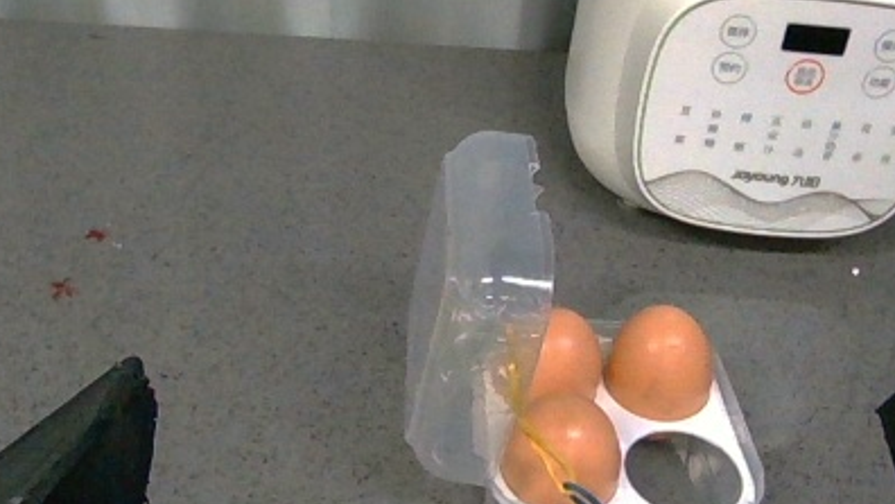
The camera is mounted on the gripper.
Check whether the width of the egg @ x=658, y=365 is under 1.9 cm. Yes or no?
no
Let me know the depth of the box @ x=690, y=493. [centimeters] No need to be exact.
32
